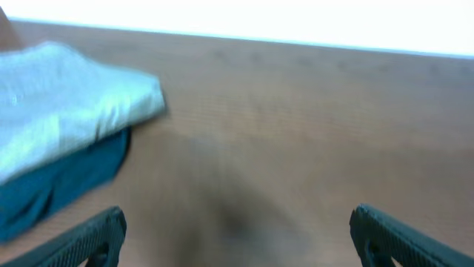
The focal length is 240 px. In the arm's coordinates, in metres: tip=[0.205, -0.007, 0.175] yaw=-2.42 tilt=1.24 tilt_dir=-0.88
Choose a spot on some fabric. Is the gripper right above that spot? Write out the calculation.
Fabric: pixel (35, 195)
Going straight down, the gripper lands: below the picture
Offset right in the picture ≈ -0.203 m
Offset up in the picture ≈ 0.088 m
Picture right, in the arm's axes = (cos(yaw), sin(yaw)) = (cos(-2.42), sin(-2.42)) = (-0.751, -0.661)
Picture up, in the arm's axes = (-sin(yaw), cos(yaw)) = (0.661, -0.751)
Move = offset right * picture right + offset up * picture up = -0.203 * (-0.751, -0.661) + 0.088 * (0.661, -0.751) = (0.211, 0.068) m
New position = tip + move = (0.205, -0.007) + (0.211, 0.068) = (0.416, 0.061) m
Length of the move = sqrt(0.211^2 + 0.068^2) = 0.222 m
Lined up (within 0.02 m)? 0.222 >= 0.02, so no
